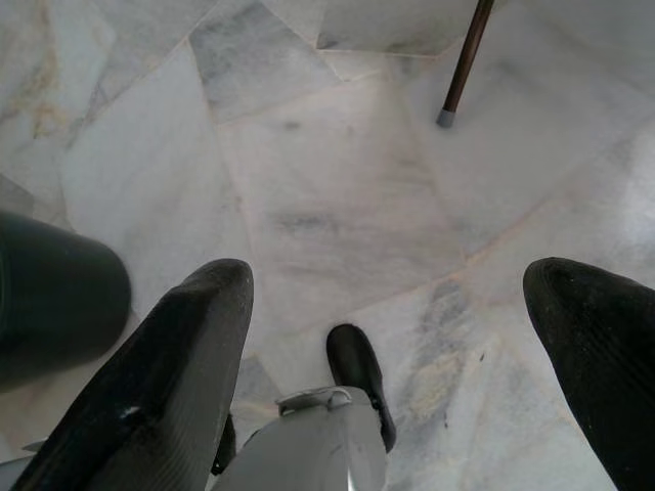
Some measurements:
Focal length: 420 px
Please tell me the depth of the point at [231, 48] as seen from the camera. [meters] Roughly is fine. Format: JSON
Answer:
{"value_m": 0.76}
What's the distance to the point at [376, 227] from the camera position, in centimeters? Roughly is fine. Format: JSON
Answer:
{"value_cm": 69}
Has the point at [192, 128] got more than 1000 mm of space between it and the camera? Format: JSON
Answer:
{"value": false}
